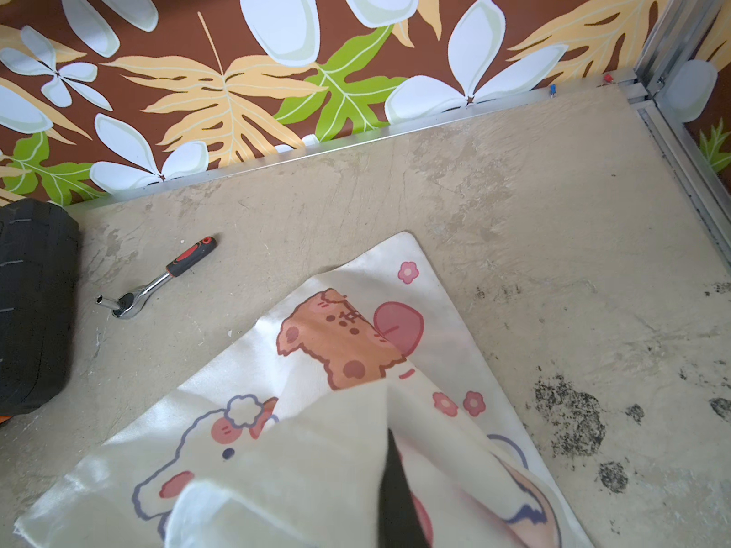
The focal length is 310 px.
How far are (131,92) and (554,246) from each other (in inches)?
21.10

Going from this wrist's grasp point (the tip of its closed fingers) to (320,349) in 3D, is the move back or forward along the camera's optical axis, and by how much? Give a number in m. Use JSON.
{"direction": "forward", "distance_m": 0.142}

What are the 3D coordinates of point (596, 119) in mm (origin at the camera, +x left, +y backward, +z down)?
(-267, -351, -166)

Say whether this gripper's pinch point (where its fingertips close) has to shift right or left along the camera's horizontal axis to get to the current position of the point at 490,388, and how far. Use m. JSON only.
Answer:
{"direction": "right", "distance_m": 0.109}

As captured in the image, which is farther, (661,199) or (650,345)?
(661,199)

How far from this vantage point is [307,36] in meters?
0.351

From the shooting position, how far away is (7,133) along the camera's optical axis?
439mm

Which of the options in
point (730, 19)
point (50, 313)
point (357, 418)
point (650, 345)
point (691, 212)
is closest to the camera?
point (357, 418)

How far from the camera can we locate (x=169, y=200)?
1.554 ft

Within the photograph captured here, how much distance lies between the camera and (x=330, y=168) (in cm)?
41.9

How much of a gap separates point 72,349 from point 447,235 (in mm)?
493

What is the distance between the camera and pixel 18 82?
380 millimetres

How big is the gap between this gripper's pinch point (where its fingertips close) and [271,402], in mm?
166

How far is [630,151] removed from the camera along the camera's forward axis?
1.069 ft

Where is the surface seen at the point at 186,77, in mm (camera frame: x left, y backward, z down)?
(223, -385, -228)

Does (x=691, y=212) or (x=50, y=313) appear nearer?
(x=691, y=212)

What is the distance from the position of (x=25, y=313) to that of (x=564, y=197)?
0.622m

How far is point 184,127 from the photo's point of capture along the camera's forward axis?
444 millimetres

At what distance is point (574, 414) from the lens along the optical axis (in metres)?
0.248

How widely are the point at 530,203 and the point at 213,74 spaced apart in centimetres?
40.4

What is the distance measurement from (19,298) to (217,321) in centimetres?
23.5

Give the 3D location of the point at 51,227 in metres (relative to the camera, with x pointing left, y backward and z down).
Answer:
(0.442, -0.436, -0.061)

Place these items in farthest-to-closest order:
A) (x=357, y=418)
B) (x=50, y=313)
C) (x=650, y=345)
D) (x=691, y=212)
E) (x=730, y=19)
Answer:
1. (x=50, y=313)
2. (x=730, y=19)
3. (x=691, y=212)
4. (x=650, y=345)
5. (x=357, y=418)

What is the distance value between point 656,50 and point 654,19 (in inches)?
1.30

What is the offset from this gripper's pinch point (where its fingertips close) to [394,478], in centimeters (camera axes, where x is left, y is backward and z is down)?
(-0.5, 2.3, -0.6)

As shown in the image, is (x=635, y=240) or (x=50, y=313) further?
(x=50, y=313)

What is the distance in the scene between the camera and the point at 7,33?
0.335m
